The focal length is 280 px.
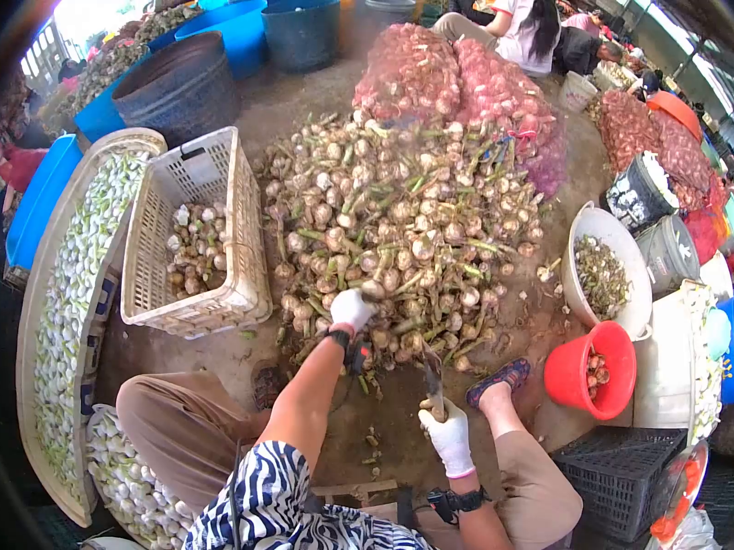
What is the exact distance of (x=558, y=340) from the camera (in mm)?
813

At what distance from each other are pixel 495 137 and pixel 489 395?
30.53 inches

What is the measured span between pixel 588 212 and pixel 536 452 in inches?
38.92

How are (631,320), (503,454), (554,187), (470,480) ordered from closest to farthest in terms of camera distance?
(470,480) < (503,454) < (631,320) < (554,187)

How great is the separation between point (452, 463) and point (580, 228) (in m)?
1.072

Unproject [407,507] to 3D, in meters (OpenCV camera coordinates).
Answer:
(0.075, 0.495, 0.440)

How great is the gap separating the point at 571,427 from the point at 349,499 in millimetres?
797

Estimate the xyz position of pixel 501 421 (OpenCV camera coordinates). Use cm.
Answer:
(33.7, 37.5, 58.5)

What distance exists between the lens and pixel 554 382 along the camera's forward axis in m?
0.693

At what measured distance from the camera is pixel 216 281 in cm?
75.8

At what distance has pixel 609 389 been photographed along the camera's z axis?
0.608 meters

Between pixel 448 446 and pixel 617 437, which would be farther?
pixel 617 437

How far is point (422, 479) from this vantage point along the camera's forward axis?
656mm

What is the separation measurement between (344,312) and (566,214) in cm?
106.9

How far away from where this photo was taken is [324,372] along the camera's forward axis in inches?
17.31

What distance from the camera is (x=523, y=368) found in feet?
2.328

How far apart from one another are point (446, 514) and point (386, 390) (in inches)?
16.43

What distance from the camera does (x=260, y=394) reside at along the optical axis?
68.3 cm

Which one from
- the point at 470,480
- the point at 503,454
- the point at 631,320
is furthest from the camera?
the point at 631,320

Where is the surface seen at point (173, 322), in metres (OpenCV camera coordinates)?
(-0.498, 0.114, 0.587)

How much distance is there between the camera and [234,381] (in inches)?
28.84

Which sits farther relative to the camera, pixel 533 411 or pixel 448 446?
pixel 533 411
